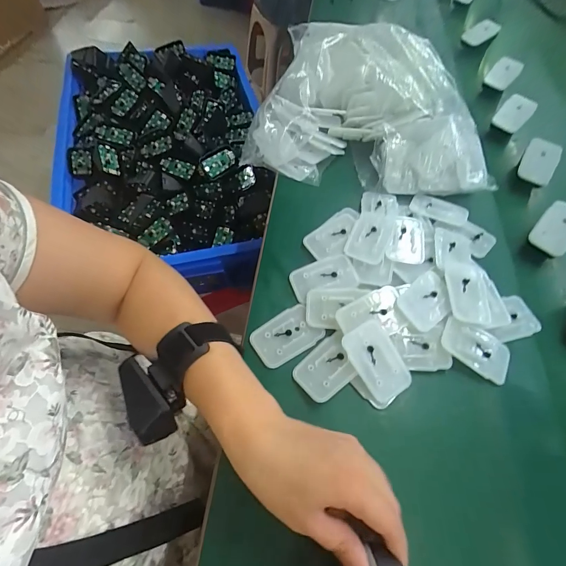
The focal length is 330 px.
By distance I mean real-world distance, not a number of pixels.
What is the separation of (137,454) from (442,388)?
28.5cm

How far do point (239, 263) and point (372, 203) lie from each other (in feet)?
0.76

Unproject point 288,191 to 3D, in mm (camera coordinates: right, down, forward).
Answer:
(7, -125, 450)

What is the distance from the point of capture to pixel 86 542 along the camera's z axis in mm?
241

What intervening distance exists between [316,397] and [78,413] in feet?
0.67

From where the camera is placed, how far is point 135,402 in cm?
24.6

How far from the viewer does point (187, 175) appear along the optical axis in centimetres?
60.2

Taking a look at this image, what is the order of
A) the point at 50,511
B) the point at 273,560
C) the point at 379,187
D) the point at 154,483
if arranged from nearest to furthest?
the point at 50,511
the point at 273,560
the point at 154,483
the point at 379,187

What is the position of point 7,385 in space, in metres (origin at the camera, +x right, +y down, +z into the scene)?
(-0.156, 0.058, 0.187)

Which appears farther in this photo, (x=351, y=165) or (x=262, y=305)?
(x=351, y=165)

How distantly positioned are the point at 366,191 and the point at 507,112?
10.23 inches

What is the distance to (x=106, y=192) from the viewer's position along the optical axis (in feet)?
1.88

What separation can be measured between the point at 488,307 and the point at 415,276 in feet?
0.25

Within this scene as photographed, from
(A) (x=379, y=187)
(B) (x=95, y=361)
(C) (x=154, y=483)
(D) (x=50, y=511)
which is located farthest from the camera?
(A) (x=379, y=187)

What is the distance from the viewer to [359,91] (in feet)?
1.54

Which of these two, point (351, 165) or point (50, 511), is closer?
point (50, 511)

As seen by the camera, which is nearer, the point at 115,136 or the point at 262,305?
the point at 262,305

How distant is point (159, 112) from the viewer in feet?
2.06

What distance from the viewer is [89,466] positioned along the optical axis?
0.26 meters

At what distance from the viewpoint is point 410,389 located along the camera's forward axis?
30.6 centimetres

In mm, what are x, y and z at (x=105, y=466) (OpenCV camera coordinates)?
(-147, 152, 273)

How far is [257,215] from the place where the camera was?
0.60 m

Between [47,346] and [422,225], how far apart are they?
1.235 feet
